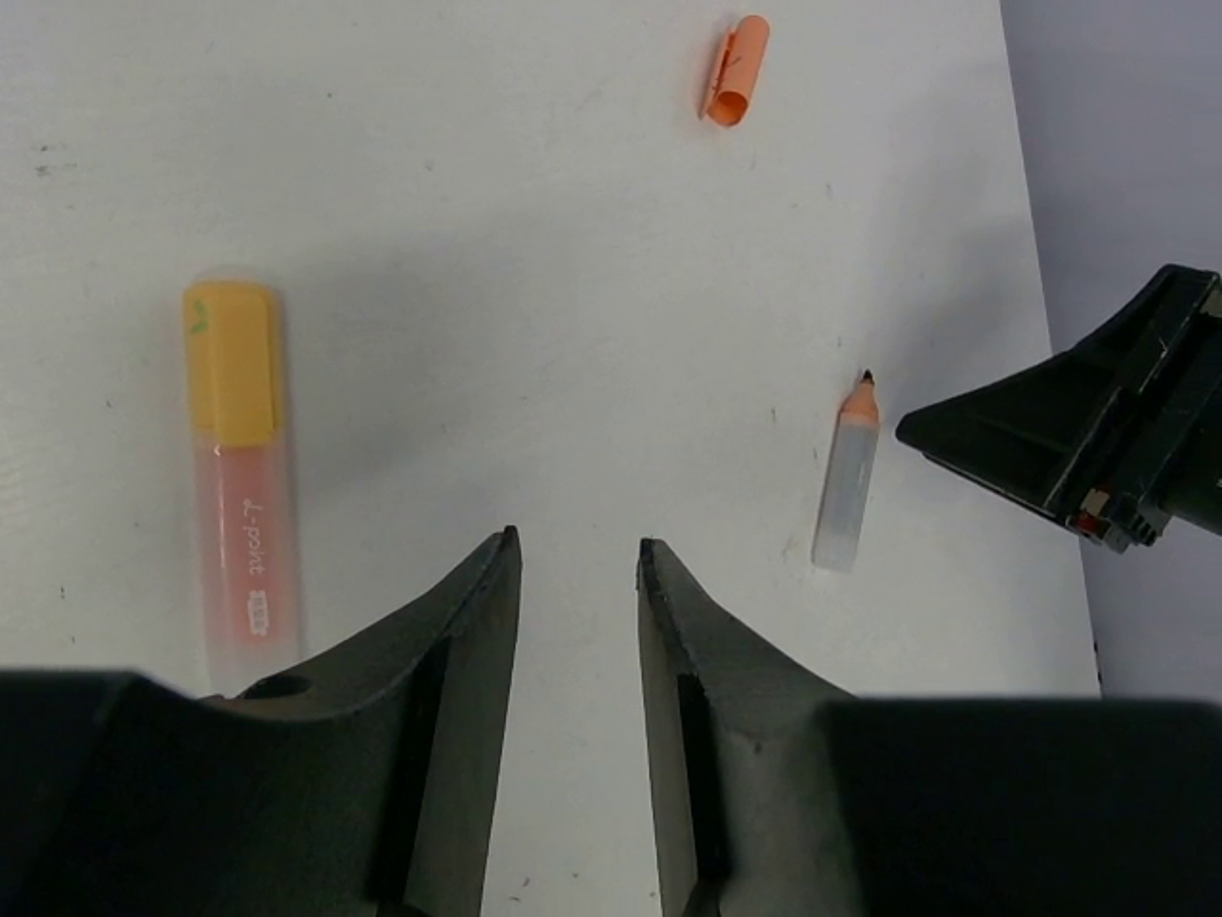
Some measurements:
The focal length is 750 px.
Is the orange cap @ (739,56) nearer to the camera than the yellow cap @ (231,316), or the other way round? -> The yellow cap sits closer.
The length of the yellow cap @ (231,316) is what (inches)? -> 2 in end to end.
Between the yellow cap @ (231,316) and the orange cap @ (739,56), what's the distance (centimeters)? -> ~23 cm
